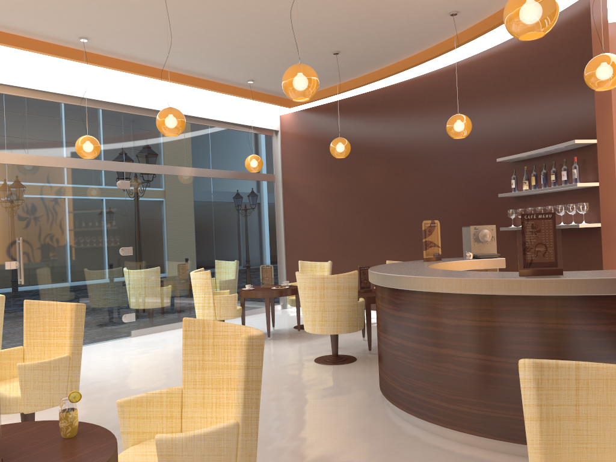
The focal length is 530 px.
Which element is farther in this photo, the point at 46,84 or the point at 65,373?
the point at 46,84

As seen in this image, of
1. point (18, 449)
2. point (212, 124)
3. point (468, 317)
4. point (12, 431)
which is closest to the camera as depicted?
point (18, 449)

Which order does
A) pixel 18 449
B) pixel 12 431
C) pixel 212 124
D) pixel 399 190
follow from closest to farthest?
pixel 18 449 < pixel 12 431 < pixel 399 190 < pixel 212 124

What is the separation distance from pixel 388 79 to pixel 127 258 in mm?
4961

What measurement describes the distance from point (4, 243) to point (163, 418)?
17.2 ft

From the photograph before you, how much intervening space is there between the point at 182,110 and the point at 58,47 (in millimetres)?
2262

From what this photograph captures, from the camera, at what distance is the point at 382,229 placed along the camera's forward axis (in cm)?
885

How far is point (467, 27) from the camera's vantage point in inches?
271

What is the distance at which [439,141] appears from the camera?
312 inches

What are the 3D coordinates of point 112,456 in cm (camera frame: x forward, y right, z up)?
(185, -68, -78)

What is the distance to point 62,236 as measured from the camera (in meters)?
7.31

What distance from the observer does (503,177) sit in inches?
274

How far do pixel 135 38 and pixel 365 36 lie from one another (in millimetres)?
2959

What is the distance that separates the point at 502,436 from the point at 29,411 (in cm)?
299

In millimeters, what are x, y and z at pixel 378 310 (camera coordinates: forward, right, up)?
(4414, 580, -655)

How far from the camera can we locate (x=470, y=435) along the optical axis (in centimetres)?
347

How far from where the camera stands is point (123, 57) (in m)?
7.41

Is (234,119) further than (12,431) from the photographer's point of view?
Yes

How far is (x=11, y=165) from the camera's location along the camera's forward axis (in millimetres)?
6860

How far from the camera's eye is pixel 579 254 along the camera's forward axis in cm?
584

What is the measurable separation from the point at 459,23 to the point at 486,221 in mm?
2589

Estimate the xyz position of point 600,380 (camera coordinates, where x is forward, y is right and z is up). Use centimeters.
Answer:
(157, 86, -44)

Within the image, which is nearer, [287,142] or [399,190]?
[399,190]
